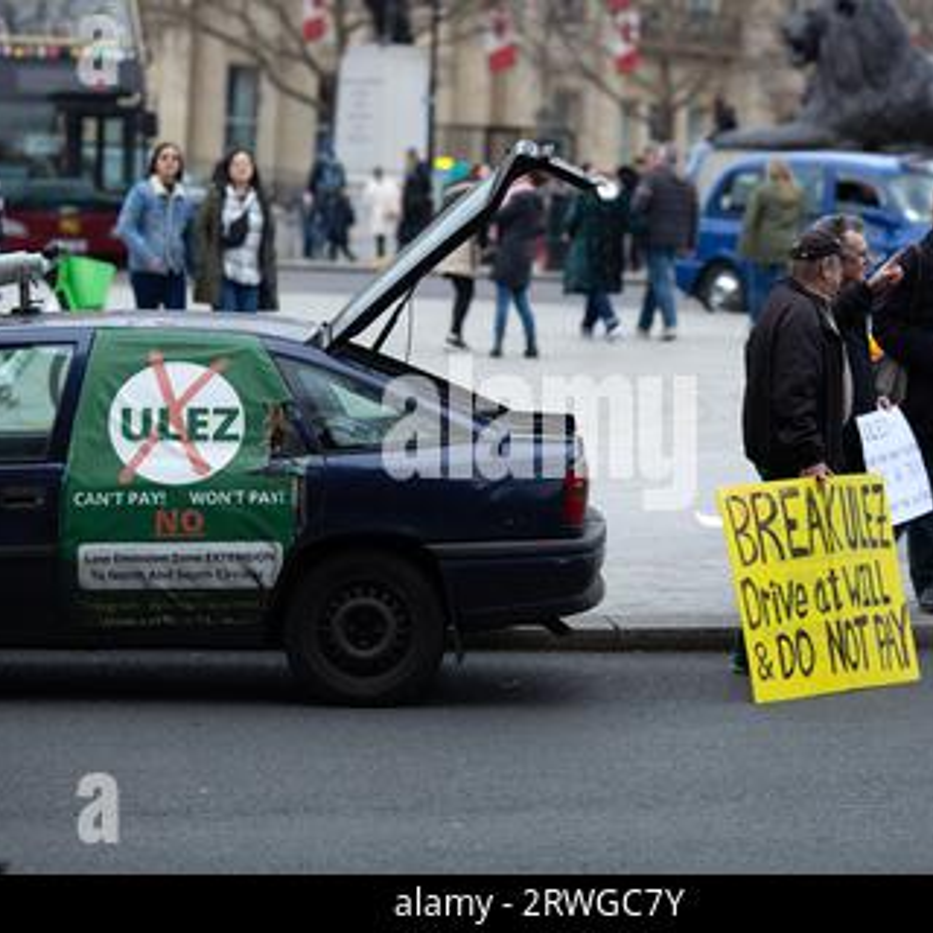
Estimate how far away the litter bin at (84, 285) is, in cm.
1635.9
